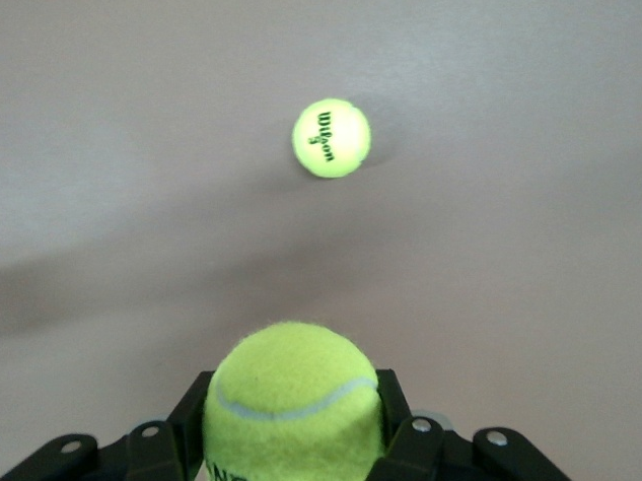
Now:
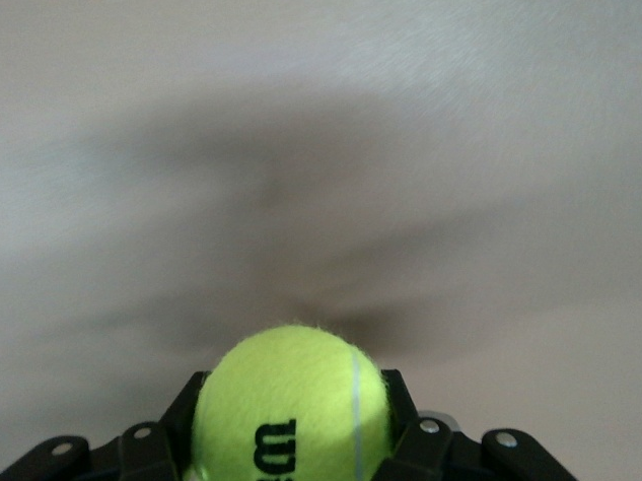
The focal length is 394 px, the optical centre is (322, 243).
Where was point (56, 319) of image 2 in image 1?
[192, 137]
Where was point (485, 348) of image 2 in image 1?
[406, 148]
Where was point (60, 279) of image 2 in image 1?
[196, 115]
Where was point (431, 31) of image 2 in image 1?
out of view
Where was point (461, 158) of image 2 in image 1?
[386, 45]
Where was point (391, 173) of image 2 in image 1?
[354, 53]
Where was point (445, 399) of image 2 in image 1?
[388, 180]
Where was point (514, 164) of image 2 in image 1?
[410, 47]
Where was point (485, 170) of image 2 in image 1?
[397, 50]
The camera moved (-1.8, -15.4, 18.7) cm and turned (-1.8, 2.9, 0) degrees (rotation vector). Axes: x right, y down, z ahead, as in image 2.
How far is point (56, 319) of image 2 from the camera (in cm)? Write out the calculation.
Match in image 1: (192, 137)
Lens distortion: small
Corrected for the turn = (192, 137) rotated by (1.8, -2.9, 0) degrees = (168, 122)
Shift in y = 122 − 319 = -197 px
Pixels from centre = 122 − 243 = -121 px
Depth = (focal length × move down − pixels from centre × move ahead) / shift = (394 × (-15.4) − (-121) × 18.7) / (-197) = (-6067.6 − (-2262.7)) / (-197) = -3804.9 / (-197) = 19.3 cm
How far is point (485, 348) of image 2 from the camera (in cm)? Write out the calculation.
Match in image 1: (406, 148)
Lens distortion: small
Corrected for the turn = (406, 148) rotated by (1.8, -2.9, 0) degrees = (386, 136)
Shift in y = 136 − 348 = -212 px
Pixels from centre = 136 − 243 = -107 px
Depth = (focal length × move down − pixels from centre × move ahead) / shift = (394 × (-15.4) − (-107) × 18.7) / (-212) = (-6067.6 − (-2000.9)) / (-212) = -4066.7 / (-212) = 19.2 cm
